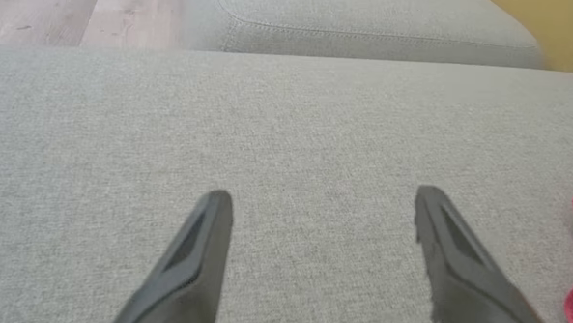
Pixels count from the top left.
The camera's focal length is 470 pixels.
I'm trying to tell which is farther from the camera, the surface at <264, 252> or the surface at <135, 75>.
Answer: The surface at <135, 75> sits farther back.
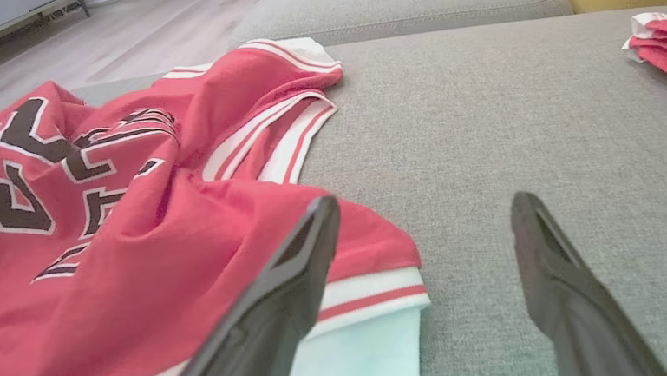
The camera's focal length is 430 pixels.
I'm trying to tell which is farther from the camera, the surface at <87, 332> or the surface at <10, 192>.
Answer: The surface at <10, 192> sits farther back.
